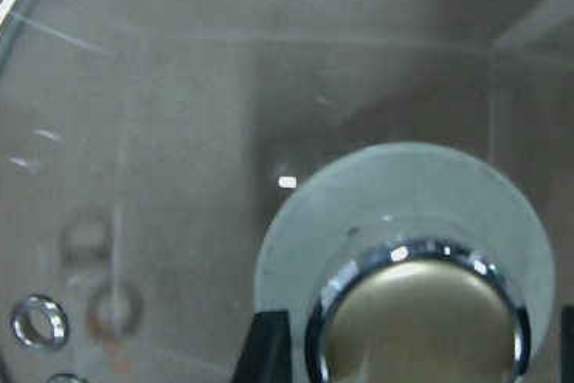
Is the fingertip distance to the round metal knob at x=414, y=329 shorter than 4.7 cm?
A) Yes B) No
A

